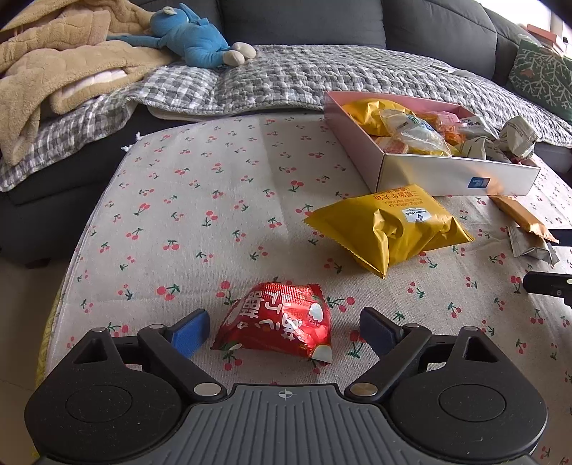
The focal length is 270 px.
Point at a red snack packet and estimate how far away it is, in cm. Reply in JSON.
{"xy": [279, 317], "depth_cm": 12.6}
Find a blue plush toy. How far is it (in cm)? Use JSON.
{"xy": [187, 34], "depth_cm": 47.8}
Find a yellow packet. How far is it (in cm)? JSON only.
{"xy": [384, 228], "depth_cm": 16.0}
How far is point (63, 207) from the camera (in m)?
0.44
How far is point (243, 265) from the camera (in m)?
0.19
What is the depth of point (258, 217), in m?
0.22
